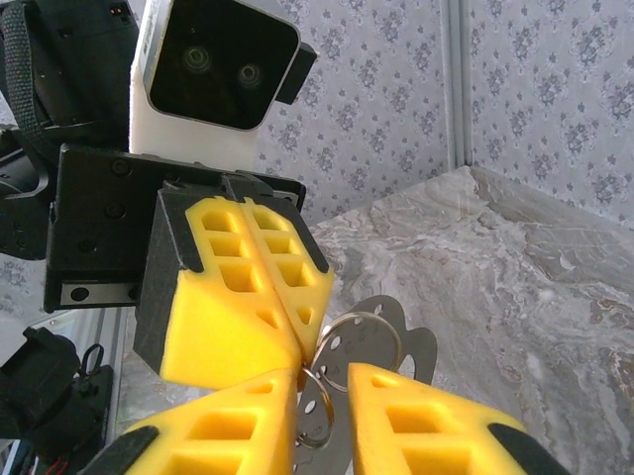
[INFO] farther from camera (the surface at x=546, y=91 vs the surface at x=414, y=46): The surface at x=414, y=46
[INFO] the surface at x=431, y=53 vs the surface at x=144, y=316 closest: The surface at x=144, y=316
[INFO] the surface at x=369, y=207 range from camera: 29.6 inches
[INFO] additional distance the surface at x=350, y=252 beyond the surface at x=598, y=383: 10.8 inches
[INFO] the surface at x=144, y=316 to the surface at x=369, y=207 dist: 25.8 inches
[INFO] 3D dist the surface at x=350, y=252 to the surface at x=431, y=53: 16.6 inches
